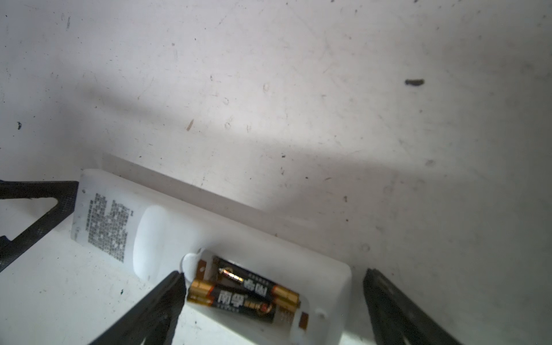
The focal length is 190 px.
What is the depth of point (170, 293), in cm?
8.2
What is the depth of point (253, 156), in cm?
11.4
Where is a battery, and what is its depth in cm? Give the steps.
Position in the image: (234, 300)
Endpoints: (189, 287), (275, 311)
Size in pixels = √((275 − 189)² + (311 − 287)²) = 89 px
Physical size ≈ 4.0 cm
Depth = focal length × physical size ÷ size in pixels = 190 × 4.0 ÷ 89 = 8.5 cm
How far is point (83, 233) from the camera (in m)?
0.136
